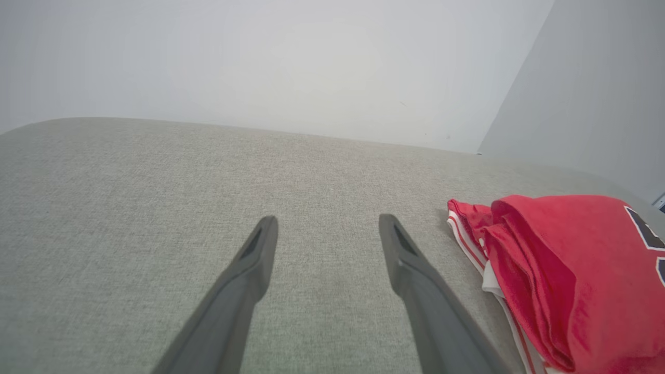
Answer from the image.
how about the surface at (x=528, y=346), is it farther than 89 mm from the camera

yes

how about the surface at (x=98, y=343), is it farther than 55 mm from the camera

yes

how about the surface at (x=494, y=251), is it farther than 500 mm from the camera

no

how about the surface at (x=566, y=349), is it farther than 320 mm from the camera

no

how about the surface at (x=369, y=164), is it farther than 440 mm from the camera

no

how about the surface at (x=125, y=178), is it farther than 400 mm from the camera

no

